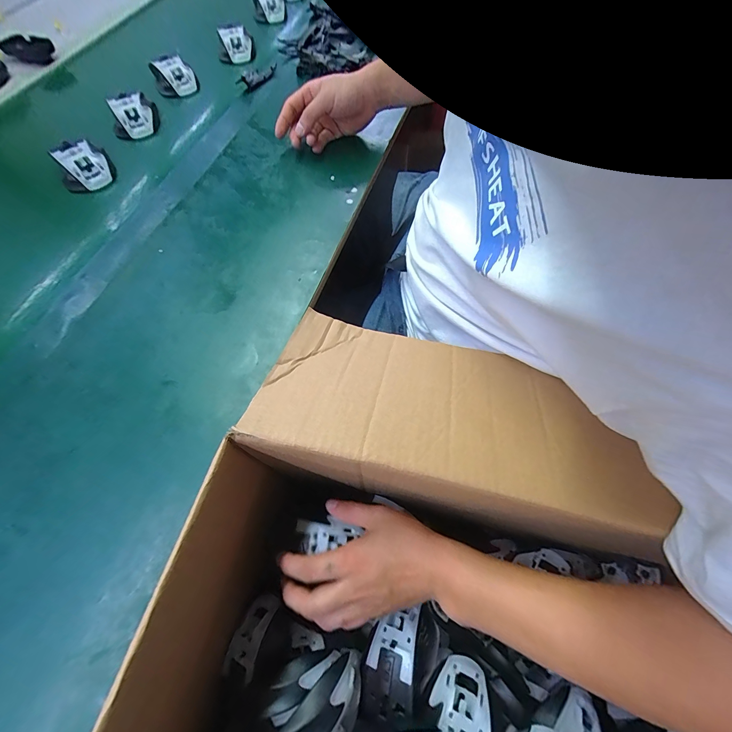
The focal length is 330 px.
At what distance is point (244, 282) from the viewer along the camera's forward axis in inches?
17.29

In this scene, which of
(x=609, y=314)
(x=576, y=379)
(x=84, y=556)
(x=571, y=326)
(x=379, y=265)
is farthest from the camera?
(x=379, y=265)

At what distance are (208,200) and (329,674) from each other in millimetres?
600

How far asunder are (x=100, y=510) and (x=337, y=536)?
23.4cm

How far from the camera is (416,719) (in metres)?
0.32

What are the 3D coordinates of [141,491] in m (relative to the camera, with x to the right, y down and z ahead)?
(-0.223, 0.124, 0.331)

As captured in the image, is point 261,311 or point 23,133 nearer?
point 261,311

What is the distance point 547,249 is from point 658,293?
7.9cm

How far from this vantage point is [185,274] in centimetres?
42.8

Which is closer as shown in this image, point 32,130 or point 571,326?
point 571,326

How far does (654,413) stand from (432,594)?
0.24 metres

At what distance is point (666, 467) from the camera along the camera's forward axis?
20.8 cm

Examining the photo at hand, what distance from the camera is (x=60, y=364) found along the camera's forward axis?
375 millimetres

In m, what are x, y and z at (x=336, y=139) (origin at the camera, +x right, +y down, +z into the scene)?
(-0.048, -0.371, 0.546)

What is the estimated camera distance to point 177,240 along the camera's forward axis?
45.0cm

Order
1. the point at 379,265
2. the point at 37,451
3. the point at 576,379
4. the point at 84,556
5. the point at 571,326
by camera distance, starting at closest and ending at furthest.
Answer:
the point at 571,326, the point at 576,379, the point at 84,556, the point at 37,451, the point at 379,265

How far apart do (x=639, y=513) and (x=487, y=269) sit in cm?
20.8

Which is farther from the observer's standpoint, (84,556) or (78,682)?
(84,556)

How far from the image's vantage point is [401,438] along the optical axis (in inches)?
11.01

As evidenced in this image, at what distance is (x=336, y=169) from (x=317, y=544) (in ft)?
1.72

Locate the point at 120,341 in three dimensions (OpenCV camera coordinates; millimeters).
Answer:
(-290, -29, 393)

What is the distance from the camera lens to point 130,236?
1.501 ft

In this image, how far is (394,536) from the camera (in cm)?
32.7
